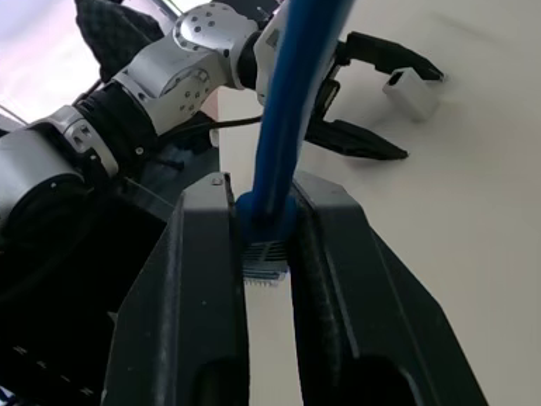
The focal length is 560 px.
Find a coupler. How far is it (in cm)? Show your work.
Pixel: (412, 93)
Endpoints: (390, 75), (432, 113)
Span in the image = sqrt((432 - 390)**2 + (113 - 75)**2) = 57 px
True span ~ 3.8 cm
Distance from the camera = focal length * true span / span in the image = 560 * 3.8 / 57 = 37.3 cm
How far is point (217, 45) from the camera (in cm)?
43.0
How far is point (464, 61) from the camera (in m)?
0.393
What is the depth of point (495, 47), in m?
0.379
